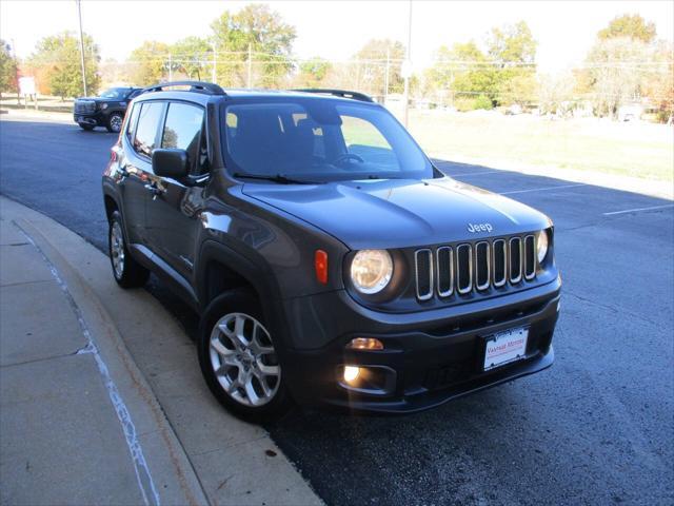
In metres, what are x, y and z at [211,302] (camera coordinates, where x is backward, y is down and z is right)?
(-3.53, 0.29, -0.75)

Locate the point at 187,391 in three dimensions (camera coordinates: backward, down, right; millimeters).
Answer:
(-3670, 861, -927)

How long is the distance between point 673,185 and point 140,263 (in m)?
15.4

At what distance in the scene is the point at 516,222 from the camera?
3197 mm

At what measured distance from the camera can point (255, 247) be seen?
10.00 feet

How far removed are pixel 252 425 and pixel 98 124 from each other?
25012 millimetres

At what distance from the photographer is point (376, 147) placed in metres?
4.39

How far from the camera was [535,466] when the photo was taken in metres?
3.08

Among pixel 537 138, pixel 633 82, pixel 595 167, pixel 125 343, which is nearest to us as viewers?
pixel 125 343

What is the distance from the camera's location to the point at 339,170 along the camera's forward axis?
12.8 ft

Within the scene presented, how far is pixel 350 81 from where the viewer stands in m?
70.3

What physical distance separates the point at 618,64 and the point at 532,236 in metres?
65.8

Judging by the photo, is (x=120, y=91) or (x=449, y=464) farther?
(x=120, y=91)

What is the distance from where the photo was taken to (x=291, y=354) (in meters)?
2.82

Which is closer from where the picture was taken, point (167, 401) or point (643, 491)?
point (643, 491)

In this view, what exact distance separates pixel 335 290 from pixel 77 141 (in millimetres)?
21134

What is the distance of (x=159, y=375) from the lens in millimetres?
3869

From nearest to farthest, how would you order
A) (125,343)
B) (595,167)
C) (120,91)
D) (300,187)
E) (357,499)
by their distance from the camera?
(357,499)
(300,187)
(125,343)
(595,167)
(120,91)

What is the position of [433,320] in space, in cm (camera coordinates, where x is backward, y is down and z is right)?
(-273, 31, 45)

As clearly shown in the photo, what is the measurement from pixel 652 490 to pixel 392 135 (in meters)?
2.88

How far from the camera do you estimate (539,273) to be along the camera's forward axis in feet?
11.0

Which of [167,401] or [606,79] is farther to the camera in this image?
[606,79]

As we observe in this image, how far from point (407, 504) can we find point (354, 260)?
1164mm
